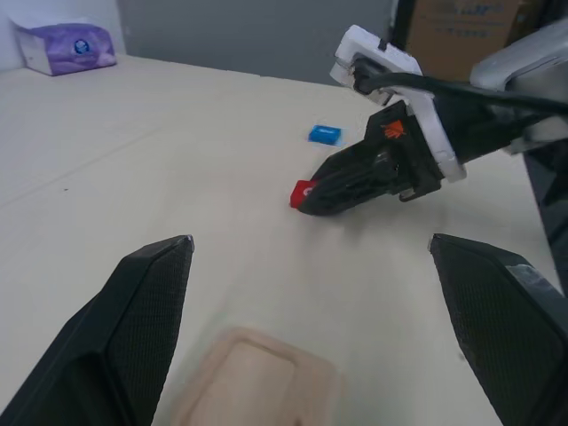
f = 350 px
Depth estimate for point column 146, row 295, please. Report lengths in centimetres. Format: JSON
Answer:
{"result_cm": 7.1}
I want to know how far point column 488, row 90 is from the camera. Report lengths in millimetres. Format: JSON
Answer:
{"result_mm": 167}
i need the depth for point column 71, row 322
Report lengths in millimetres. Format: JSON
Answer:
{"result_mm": 63}
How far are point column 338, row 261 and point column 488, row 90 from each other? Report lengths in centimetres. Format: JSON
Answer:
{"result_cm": 12.8}
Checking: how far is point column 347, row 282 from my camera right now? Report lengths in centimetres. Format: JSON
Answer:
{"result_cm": 21.8}
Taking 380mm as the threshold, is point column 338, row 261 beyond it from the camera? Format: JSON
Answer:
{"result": false}
